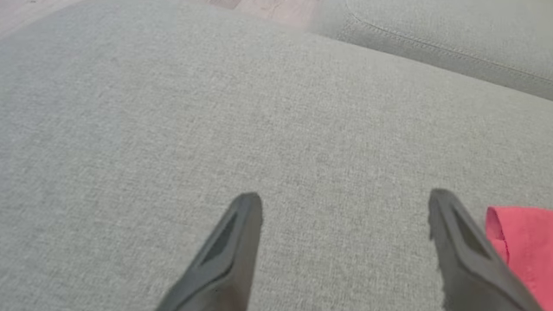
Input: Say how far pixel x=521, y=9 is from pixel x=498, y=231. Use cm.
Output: ~60.5 centimetres
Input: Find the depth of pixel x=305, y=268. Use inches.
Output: ~7.9 inches
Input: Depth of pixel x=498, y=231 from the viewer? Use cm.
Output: ~21.9 centimetres
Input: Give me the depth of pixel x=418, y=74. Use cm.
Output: ~39.0 centimetres
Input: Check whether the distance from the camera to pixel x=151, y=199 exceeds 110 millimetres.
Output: yes
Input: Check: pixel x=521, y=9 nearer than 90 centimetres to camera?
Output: yes
